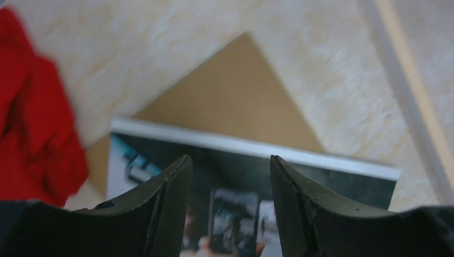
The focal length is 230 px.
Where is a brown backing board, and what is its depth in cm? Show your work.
Pixel: (229, 100)
Edge pixels: (228, 135), (247, 35)
Size in the image = sqrt((247 - 228)^2 + (135 - 35)^2) = 102 px
Actual size ≈ 13.1 cm
Distance from the camera = focal length * actual size / size in the image = 230 * 13.1 / 102 = 29.5 cm
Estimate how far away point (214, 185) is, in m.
0.329
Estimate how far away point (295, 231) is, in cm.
8.8
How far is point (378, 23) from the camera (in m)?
0.282
